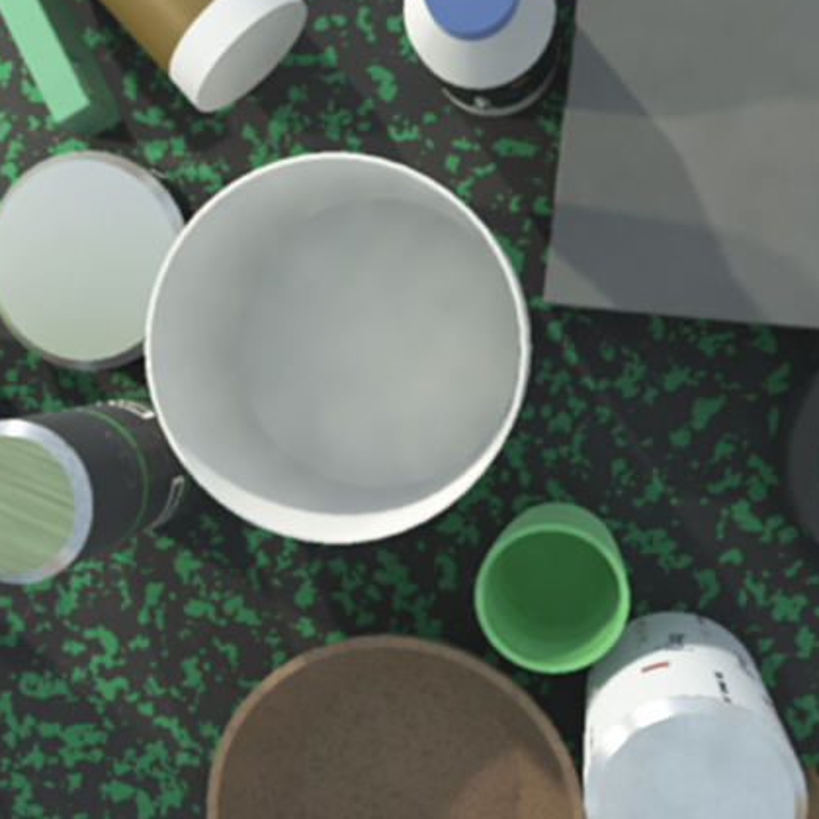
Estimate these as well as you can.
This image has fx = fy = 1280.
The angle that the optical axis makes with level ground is 81 degrees.
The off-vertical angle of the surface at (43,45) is 90 degrees.
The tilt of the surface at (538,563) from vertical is 90 degrees.
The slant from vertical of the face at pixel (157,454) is 0 degrees.
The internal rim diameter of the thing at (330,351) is 12.5 cm.
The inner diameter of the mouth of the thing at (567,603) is 4.8 cm.
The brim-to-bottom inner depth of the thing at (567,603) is 6.6 cm.
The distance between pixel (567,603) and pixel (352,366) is 12.7 cm.
